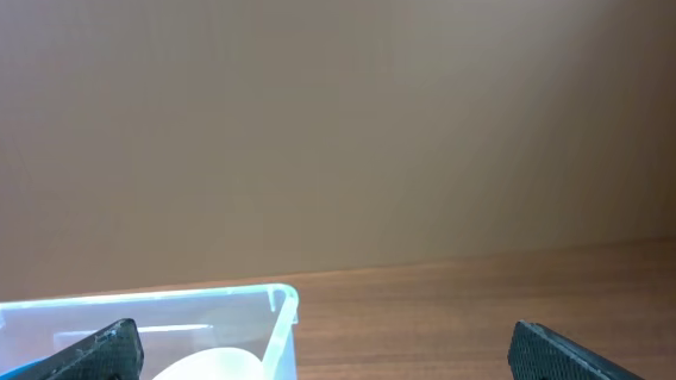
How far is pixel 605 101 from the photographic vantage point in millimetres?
575

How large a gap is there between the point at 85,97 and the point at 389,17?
478 millimetres

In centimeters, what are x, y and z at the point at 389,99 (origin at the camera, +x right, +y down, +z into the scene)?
(7.7, -13.5, 58.3)

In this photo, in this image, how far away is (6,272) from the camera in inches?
27.77

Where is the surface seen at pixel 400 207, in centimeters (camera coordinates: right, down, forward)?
(10.3, 3.0, 63.8)

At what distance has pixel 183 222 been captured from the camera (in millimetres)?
659

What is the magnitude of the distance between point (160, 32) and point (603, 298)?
71.6 centimetres

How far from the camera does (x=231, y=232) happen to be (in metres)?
0.663

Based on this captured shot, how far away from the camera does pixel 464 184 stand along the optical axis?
24.49 inches

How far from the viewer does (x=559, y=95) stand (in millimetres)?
574

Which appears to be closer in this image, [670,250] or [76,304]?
[76,304]

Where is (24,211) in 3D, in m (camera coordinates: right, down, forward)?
(-0.549, 0.038, 0.664)

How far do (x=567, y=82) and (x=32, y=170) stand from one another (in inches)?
33.90

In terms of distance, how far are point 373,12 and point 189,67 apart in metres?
0.279

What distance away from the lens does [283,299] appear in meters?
0.376

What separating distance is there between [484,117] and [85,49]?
60.7 centimetres

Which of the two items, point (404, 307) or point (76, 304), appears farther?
point (404, 307)

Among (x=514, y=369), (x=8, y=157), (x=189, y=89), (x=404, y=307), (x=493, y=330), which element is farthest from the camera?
(x=8, y=157)

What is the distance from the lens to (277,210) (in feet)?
2.120

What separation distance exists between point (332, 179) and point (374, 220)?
0.328 ft

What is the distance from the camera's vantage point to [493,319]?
1.624 feet

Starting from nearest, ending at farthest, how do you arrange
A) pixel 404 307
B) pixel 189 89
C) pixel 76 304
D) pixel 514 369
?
pixel 514 369, pixel 76 304, pixel 404 307, pixel 189 89

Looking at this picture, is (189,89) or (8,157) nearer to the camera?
(189,89)
